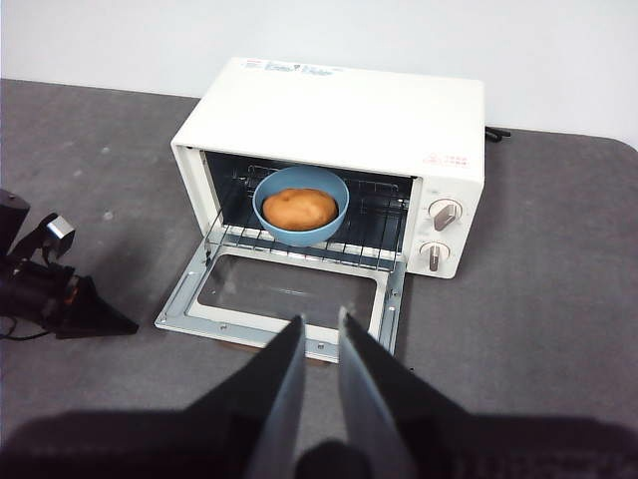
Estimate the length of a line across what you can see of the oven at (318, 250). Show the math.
Physical size ≈ 38.5 cm
Edge pixels: (308, 356), (336, 67)
Size in pixels = √((336 - 308)² + (356 - 67)²) = 290 px
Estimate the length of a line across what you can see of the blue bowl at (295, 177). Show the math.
Physical size ≈ 11.7 cm
Edge pixels: (253, 206), (347, 206)
Size in pixels = 347 - 253 = 94 px
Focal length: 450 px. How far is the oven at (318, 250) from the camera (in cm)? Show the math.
Distance from the camera = focal length × physical size / size in pixels = 450 × 38.5 / 290 = 59.7 cm
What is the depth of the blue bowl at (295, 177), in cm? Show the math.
Distance from the camera = focal length × physical size / size in pixels = 450 × 11.7 / 94 = 56.0 cm
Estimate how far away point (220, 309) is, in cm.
55.9
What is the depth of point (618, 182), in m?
0.78
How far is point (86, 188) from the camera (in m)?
0.75
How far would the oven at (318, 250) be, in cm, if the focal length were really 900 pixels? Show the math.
Distance from the camera = focal length × physical size / size in pixels = 900 × 38.5 / 290 = 119.5 cm
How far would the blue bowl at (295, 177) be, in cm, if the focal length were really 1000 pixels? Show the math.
Distance from the camera = focal length × physical size / size in pixels = 1000 × 11.7 / 94 = 124.5 cm
